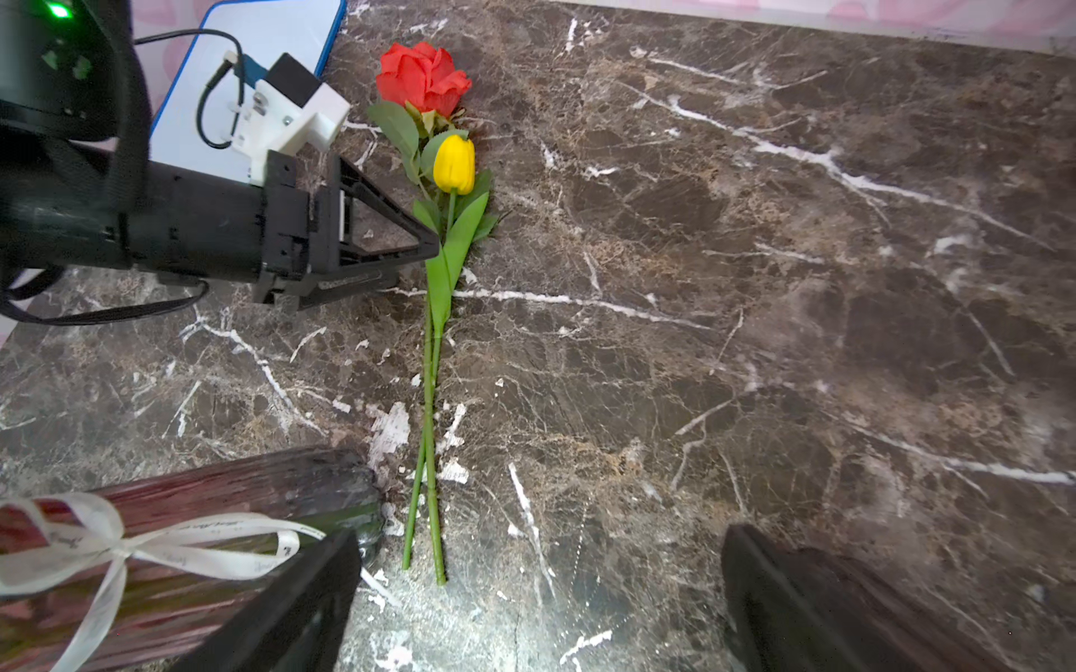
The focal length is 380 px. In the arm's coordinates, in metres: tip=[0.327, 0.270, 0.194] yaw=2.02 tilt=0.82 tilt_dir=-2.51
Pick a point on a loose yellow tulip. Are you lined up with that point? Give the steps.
Loose yellow tulip: at (453, 164)
Going straight down, the gripper lands at: (583, 507)
Error right in the picture ~ -0.099 m
Error up in the picture ~ 0.251 m
Picture right, in the arm's axes = (cos(yaw), sin(yaw)) = (cos(2.02), sin(2.02)) = (-0.434, 0.901)
Picture up, in the arm's axes = (-sin(yaw), cos(yaw)) = (-0.901, -0.434)
Move = error right * picture right + error up * picture up = -0.099 * (-0.434, 0.901) + 0.251 * (-0.901, -0.434) = (-0.183, -0.198) m
Goal = tip + move = (0.327, 0.270) + (-0.183, -0.198) = (0.144, 0.072) m
Length of the move = sqrt((-0.183)**2 + (-0.198)**2) = 0.270 m
Lined up (within 0.02 m)? 0.270 >= 0.02, so no
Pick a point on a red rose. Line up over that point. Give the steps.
Red rose: at (422, 78)
Going straight down, the gripper lands at: (583, 507)
Error right in the picture ~ -0.127 m
Error up in the picture ~ 0.326 m
Picture right, in the arm's axes = (cos(yaw), sin(yaw)) = (cos(2.02), sin(2.02)) = (-0.434, 0.901)
Picture up, in the arm's axes = (-sin(yaw), cos(yaw)) = (-0.901, -0.434)
Move = error right * picture right + error up * picture up = -0.127 * (-0.434, 0.901) + 0.326 * (-0.901, -0.434) = (-0.239, -0.256) m
Goal = tip + move = (0.327, 0.270) + (-0.239, -0.256) = (0.088, 0.014) m
Length of the move = sqrt((-0.239)**2 + (-0.256)**2) = 0.350 m
Lined up before moving (within 0.02 m)? 0.350 >= 0.02, so no
